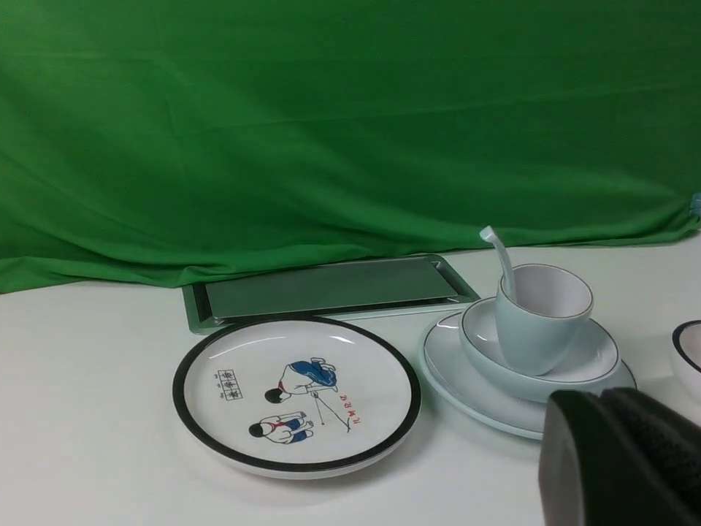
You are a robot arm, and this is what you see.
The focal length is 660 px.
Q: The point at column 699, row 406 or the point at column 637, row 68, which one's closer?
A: The point at column 699, row 406.
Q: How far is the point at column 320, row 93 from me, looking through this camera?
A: Around 65cm.
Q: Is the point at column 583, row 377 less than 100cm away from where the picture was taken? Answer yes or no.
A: Yes.
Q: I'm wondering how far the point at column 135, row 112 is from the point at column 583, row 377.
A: Around 46cm.
